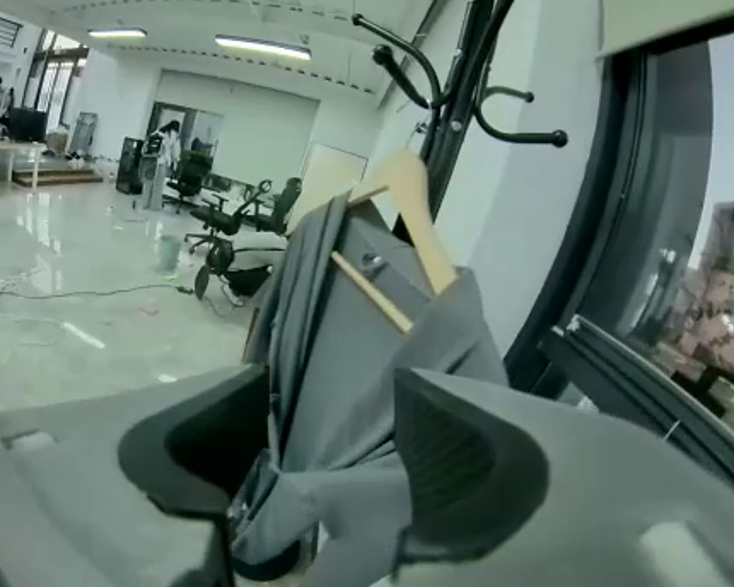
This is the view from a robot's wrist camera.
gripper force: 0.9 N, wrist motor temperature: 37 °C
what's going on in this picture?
a gripper is reaching toward a grey garment on a wooden hanger by a window, with a bright, open office in the background.

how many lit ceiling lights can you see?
two

The spot at pixel <125, 181> is how far from the camera? (in cm) A rough figure will do.
313 centimeters

Does the robe seen at <369, 331> sit beyond the 70 centimeters mark from the camera?
no

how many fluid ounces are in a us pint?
there are 16 us fluid ounces in a us pint.

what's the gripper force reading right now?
the gripper force is 0.9 N.

